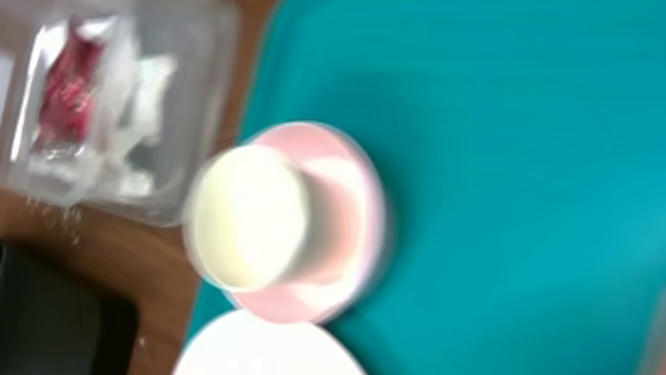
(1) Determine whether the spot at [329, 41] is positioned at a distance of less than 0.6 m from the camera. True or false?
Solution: True.
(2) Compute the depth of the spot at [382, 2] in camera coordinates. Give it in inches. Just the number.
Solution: 14.4
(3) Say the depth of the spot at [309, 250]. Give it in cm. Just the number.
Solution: 27.7
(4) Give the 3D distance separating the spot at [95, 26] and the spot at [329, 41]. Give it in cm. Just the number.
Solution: 23.2
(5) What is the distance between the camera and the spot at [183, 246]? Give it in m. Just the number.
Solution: 0.431
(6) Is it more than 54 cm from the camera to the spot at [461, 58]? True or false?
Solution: False.
